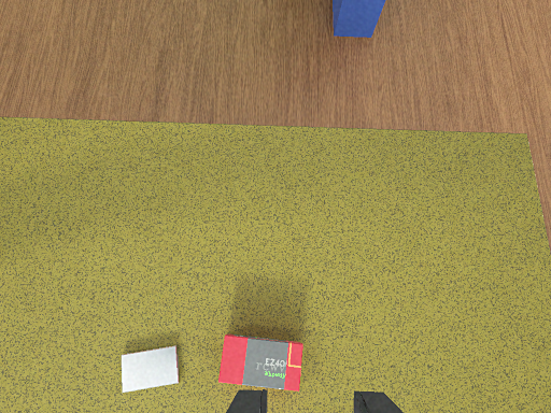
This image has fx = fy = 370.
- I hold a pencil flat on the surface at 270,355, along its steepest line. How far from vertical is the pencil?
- roughly 90 deg
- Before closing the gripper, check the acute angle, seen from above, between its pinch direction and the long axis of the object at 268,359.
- roughly 6 deg
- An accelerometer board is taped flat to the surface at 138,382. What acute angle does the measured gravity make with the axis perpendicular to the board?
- roughly 0 deg
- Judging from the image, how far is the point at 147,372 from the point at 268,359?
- roughly 0.122 m
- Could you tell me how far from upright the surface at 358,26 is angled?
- roughly 0 deg
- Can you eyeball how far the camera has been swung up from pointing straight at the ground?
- roughly 17 deg
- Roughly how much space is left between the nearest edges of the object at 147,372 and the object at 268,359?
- roughly 0.041 m
